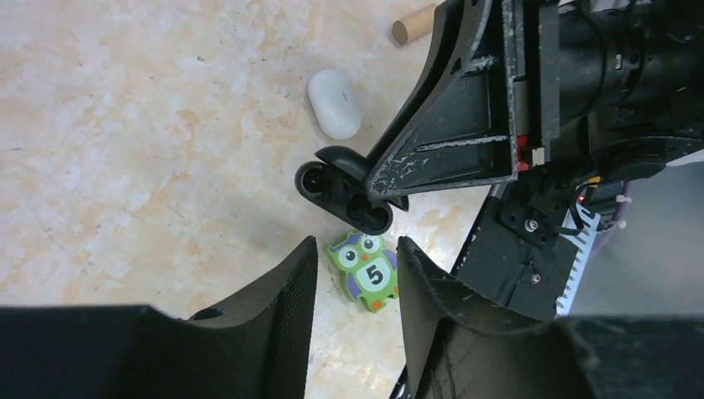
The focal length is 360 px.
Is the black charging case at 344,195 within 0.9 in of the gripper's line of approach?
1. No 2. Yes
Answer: 1
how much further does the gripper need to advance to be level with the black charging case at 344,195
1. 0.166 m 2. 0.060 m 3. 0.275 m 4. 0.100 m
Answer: 2
